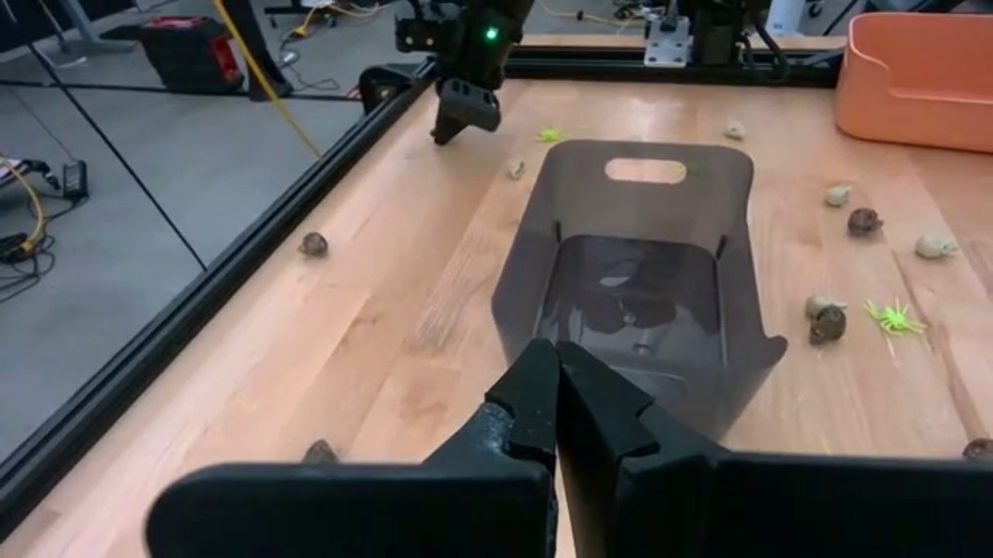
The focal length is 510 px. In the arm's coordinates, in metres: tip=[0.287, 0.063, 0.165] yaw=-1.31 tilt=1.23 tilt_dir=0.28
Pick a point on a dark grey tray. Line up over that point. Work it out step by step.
Dark grey tray: at (644, 279)
Going straight down, the gripper lands: below the picture
Offset right in the picture ~ 0.084 m
Offset up in the picture ~ 0.220 m
Picture right, in the arm's axes = (cos(yaw), sin(yaw)) = (cos(-1.31), sin(-1.31)) = (0.258, -0.966)
Picture up, in the arm's axes = (-sin(yaw), cos(yaw)) = (0.966, 0.258)
Move = offset right * picture right + offset up * picture up = 0.084 * (0.258, -0.966) + 0.220 * (0.966, 0.258) = (0.234, -0.024) m
Goal = tip + move = (0.287, 0.063) + (0.234, -0.024) = (0.521, 0.039) m
Distance to move = sqrt(0.234**2 + (-0.024)**2) = 0.235 m
Already lined up (within 0.02 m)? 0.235 >= 0.02, so no
